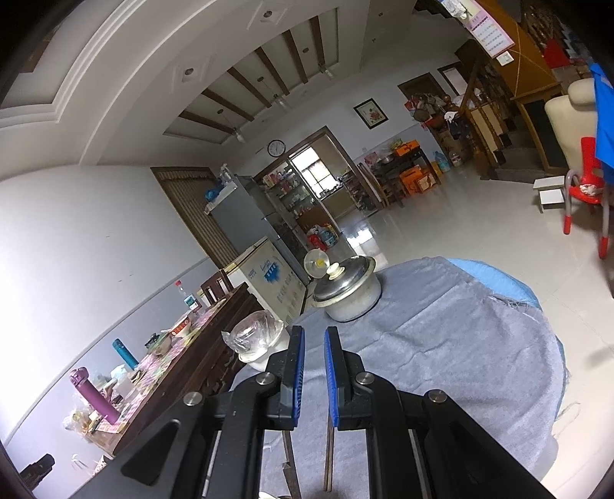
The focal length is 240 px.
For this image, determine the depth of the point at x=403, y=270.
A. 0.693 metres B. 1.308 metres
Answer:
A
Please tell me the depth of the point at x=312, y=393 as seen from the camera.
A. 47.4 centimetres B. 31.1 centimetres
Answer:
A
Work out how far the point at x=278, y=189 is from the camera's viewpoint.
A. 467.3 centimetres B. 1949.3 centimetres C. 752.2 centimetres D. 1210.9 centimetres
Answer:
A
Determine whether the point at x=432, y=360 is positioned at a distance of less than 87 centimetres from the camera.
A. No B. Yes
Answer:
B
